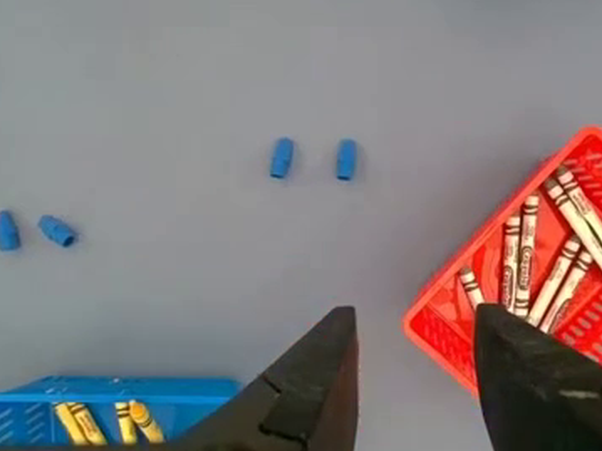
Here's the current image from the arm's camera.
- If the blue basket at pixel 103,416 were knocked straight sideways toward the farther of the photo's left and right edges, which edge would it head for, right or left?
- right
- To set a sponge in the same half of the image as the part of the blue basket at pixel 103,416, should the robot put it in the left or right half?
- left
